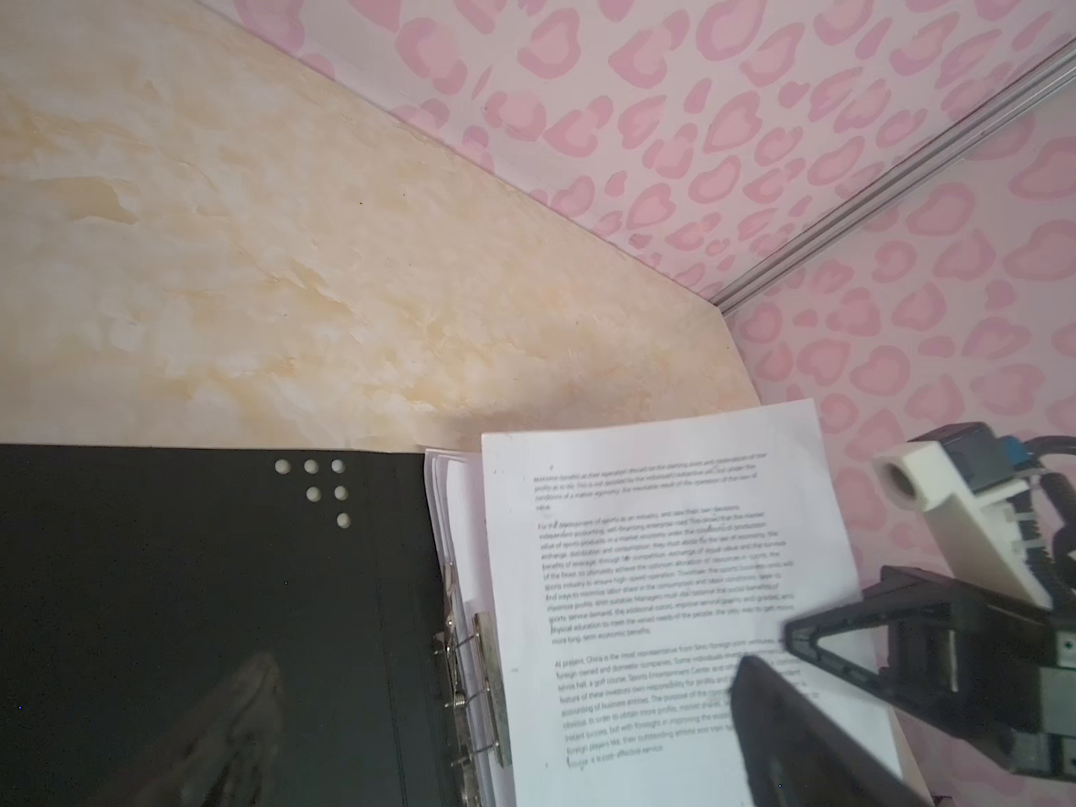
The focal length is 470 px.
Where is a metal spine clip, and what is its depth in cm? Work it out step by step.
Pixel: (465, 646)
Opposite edges: (442, 701), (502, 693)
Size in the image = sqrt((502 - 442)^2 + (701 - 693)^2) = 61 px
Actual size ≈ 3.3 cm
Distance from the camera = focal length * actual size / size in the image = 470 * 3.3 / 61 = 25.4 cm
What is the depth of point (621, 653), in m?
0.26
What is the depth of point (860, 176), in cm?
69.5
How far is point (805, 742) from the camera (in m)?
0.07
